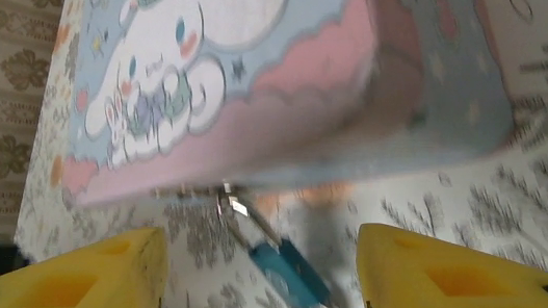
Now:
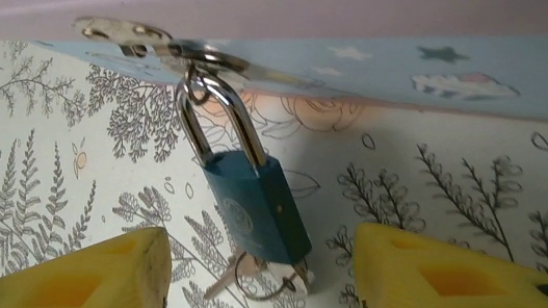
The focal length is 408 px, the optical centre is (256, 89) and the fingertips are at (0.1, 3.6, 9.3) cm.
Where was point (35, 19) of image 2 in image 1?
[130, 195]
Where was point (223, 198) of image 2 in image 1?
[264, 272]
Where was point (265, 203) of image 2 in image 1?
[290, 268]
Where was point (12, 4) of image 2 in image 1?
[116, 190]
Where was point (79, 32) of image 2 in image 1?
[152, 194]
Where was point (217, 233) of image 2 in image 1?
[277, 303]
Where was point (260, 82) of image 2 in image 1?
[269, 188]
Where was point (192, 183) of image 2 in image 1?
[253, 272]
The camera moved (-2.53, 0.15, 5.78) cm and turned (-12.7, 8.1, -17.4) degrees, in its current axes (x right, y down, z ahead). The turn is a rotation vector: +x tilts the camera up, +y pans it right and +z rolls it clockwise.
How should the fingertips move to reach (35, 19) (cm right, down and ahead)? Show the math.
Match in image 1: (130, 195)
Lens distortion: small
Without the rotation = (130, 195) rotated by (12.7, -8.1, 17.4) degrees = (54, 54)
Shift in y = 54 − 19 = 35 px
Pixels from centre = 54 − 89 = -35 px
Depth = (focal length × move down − pixels from centre × move ahead) ÷ shift = (408 × 0.15 − (-35) × 5.78) ÷ 35 = (61.2 − (-202.3)) ÷ 35 = 263.5 ÷ 35 = 7.5 cm
Right of the camera = (x − centre x) × depth ÷ focal length = (35 − 256) × 7.5 ÷ 408 = -4.1 cm
Down from the camera = (y − centre y) × depth ÷ focal length = (19 − 89) × 7.5 ÷ 408 = -1.3 cm
From the fingertips = (right, down, depth) − fingertips = (-4.1, -1.3, 7.5) − (0.1, 3.6, 9.3) = (-4.2, -4.9, -1.8) cm
Between the fingers? no
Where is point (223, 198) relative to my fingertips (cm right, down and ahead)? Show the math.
Match in image 1: (264, 272)
Lens distortion: small
Without the rotation = (264, 272) rotated by (12.7, -8.1, 17.4) degrees = (169, 161)
Shift in x = 169 − 223 = -54 px
Pixels from centre = 169 − 256 = -87 px
Depth = (focal length × move right − pixels from centre × move ahead) ÷ shift = (408 × (-2.53) − (-87) × 5.78) ÷ (-54) = (-1032.24 − (-502.86)) ÷ (-54) = -529.38 ÷ (-54) = 9.8 cm
Right of the camera = (x − centre x) × depth ÷ focal length = (223 − 256) × 9.8 ÷ 408 = -0.8 cm
Down from the camera = (y − centre y) × depth ÷ focal length = (198 − 89) × 9.8 ÷ 408 = 2.6 cm
From the fingertips = (right, down, depth) − fingertips = (-0.8, 2.6, 9.8) − (0.1, 3.6, 9.3) = (-0.9, -1.0, 0.5) cm
Between the fingers? maybe
